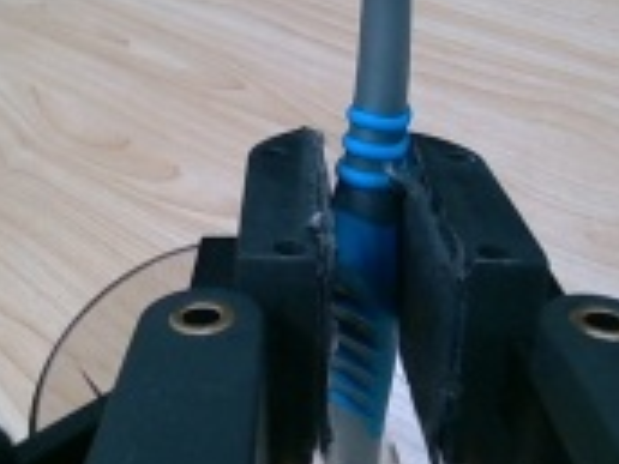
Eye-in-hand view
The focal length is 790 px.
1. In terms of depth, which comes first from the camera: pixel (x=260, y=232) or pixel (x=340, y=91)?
Pixel (x=260, y=232)
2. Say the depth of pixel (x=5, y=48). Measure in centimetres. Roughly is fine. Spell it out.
Forty-nine centimetres
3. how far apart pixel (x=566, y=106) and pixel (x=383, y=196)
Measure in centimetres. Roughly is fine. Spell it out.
Twenty-eight centimetres
